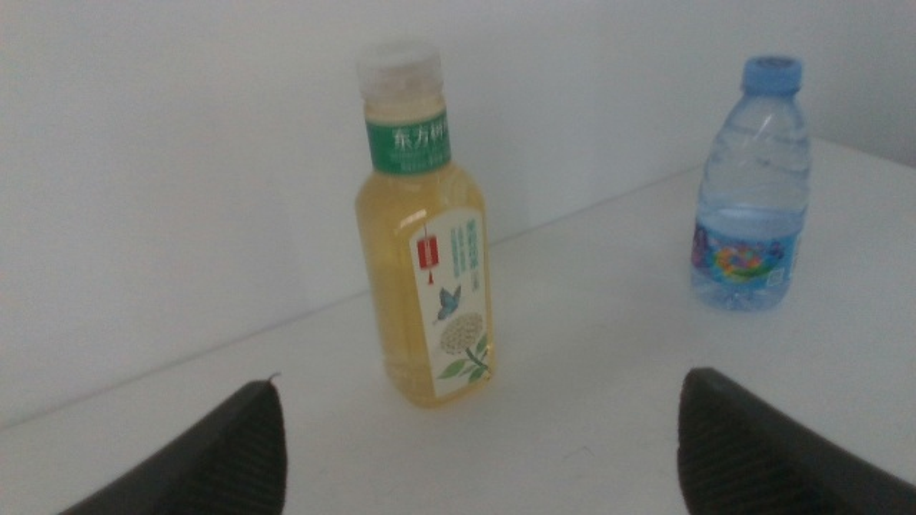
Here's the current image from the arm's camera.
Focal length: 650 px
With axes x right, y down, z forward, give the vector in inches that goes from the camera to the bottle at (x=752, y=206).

(7.2, -1.2, 15.9)

